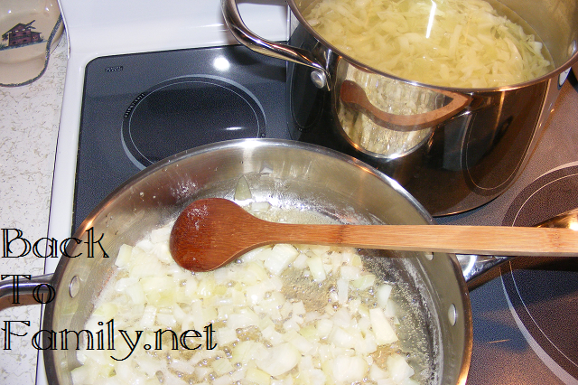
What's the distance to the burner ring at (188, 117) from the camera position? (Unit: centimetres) about 71.5 cm
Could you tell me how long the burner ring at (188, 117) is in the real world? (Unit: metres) about 0.150 m
